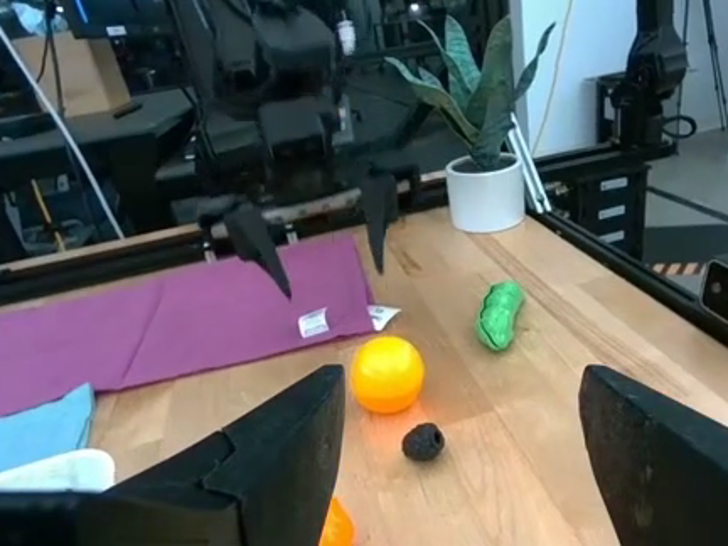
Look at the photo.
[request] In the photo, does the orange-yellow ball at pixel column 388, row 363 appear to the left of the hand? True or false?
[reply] true
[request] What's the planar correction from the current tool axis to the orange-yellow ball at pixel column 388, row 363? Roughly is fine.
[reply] 1 inch to the left, 5 inches down
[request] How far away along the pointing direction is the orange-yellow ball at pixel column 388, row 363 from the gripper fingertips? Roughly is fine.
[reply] roughly 10 inches
